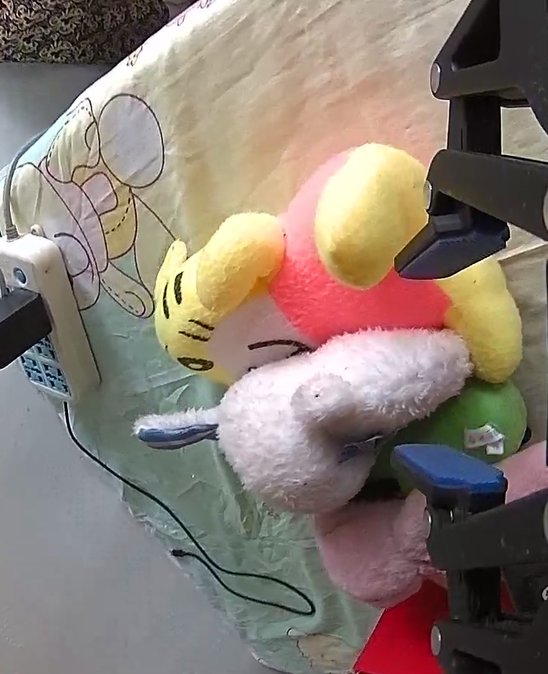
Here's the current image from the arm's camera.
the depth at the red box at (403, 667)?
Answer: 288 mm
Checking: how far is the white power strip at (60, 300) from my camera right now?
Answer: 440 mm
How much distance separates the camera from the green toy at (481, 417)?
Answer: 233 mm
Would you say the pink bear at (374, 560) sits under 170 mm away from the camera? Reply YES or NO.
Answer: NO
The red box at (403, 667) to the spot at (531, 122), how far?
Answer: 320 mm
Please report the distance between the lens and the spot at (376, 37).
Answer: 224 mm
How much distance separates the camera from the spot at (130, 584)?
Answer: 630 mm
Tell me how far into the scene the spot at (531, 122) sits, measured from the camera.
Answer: 204 mm
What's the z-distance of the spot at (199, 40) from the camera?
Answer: 268 mm
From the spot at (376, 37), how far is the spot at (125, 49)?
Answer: 687 mm
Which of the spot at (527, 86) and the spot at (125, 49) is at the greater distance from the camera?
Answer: the spot at (125, 49)
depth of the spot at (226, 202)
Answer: 321 mm
